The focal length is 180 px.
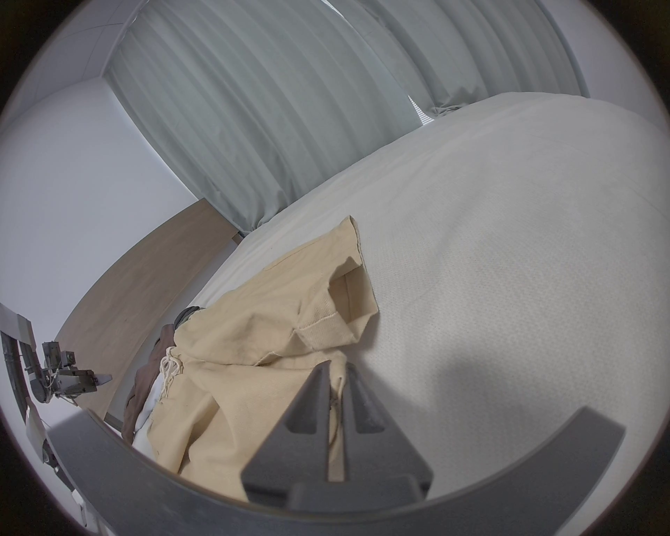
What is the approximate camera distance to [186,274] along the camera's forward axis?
35.09 inches

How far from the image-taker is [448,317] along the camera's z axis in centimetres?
8.7

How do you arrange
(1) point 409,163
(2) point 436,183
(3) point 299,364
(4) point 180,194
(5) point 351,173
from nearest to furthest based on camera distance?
(3) point 299,364 → (2) point 436,183 → (1) point 409,163 → (5) point 351,173 → (4) point 180,194

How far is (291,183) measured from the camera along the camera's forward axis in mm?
1079

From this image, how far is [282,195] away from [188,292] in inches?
32.88

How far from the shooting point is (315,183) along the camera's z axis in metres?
1.053

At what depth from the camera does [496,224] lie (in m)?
0.104

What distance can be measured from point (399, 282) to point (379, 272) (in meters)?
0.024

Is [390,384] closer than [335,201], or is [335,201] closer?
[390,384]

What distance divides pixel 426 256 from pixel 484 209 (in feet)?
0.234

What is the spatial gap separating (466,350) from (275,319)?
5.42 inches

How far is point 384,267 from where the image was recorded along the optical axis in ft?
0.495

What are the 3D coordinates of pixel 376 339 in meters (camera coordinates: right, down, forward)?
(0.026, 0.044, 0.107)

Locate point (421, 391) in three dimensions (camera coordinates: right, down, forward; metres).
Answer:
(0.042, 0.058, 0.071)

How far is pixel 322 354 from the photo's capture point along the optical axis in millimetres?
115

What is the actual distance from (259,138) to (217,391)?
1234 mm

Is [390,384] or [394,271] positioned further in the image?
[394,271]

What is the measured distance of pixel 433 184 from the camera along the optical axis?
0.676ft

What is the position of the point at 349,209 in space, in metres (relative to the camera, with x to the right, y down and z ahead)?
(0.029, -0.108, 0.324)

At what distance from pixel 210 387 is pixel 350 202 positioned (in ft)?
1.213

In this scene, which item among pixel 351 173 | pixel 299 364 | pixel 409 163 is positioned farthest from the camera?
pixel 351 173

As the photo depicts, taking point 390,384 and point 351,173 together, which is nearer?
point 390,384

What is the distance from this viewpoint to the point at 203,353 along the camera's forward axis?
0.177 meters
